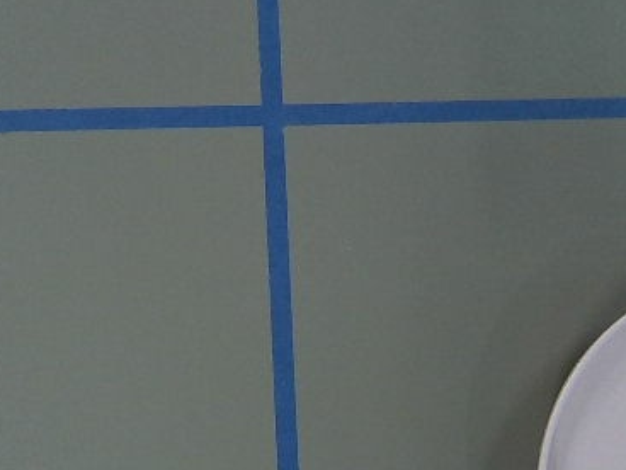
(1) The surface at (x=523, y=101) from the surface at (x=87, y=41), distance?
Solution: 20.7 centimetres
(2) If you stretched a string from the surface at (x=369, y=41) straight to the surface at (x=322, y=315), how long would it be?
Solution: 13.2 centimetres
(3) Estimate how far from the lens the surface at (x=92, y=283) is.
Solution: 35.8 centimetres
(4) What distance separates the surface at (x=523, y=101) from the camera?
Solution: 38.9 centimetres
(5) How far away from the viewer does the surface at (x=322, y=315) sit?
Solution: 37.0 centimetres
(6) What depth does the camera see the surface at (x=279, y=140) at?
Solution: 37.4 centimetres
